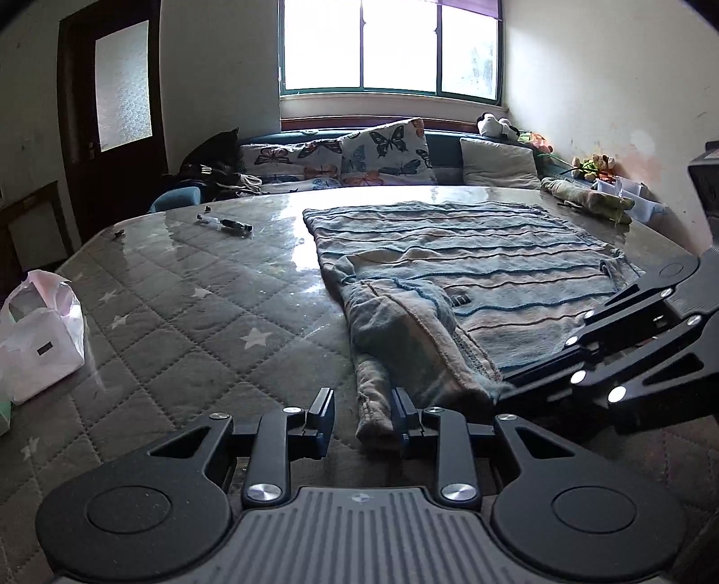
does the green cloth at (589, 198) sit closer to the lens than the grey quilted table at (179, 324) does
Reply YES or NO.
NO.

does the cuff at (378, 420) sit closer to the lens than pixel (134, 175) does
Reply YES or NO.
YES.

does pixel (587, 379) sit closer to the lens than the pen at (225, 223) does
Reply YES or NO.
YES.

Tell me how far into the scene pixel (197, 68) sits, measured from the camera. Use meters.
1.453 m.

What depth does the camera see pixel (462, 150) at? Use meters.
1.966 m.

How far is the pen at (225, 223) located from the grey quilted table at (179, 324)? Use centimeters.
23.5 cm.

